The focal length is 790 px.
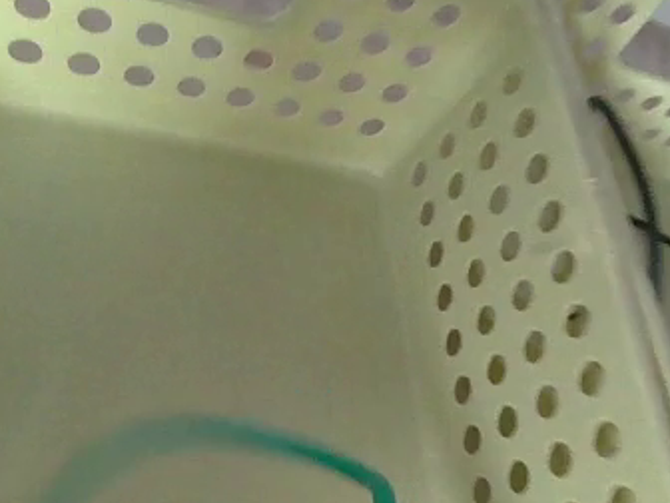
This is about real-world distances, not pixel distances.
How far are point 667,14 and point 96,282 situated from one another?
0.21 m

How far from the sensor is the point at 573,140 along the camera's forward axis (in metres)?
0.20

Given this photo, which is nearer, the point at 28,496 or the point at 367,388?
the point at 28,496

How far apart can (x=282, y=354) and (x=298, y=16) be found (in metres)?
0.09

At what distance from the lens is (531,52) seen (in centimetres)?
21.7

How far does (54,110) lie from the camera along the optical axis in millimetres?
229

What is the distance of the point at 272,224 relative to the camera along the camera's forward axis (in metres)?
0.25

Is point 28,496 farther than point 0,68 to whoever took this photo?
No

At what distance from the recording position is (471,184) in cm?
23.3

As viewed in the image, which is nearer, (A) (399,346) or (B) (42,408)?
(B) (42,408)

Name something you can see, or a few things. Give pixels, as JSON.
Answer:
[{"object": "green cable", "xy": [252, 440]}]

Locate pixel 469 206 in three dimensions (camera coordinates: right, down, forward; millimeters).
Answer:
(40, -13, 231)

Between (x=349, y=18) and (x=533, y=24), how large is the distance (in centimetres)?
5.0

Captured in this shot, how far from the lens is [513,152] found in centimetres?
21.8

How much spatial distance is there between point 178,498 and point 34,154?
0.336 ft

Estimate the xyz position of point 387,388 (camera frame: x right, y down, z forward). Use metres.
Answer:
(0.016, 0.041, 0.232)

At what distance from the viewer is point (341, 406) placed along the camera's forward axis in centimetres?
22.3

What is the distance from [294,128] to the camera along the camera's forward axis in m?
0.25
